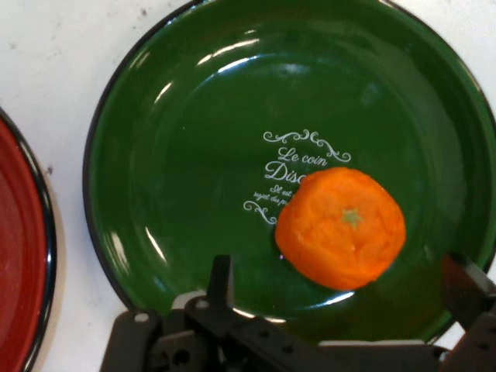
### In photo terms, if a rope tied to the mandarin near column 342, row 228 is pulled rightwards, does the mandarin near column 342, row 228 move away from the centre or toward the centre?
away from the centre

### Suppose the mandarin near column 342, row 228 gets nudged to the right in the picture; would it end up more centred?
no

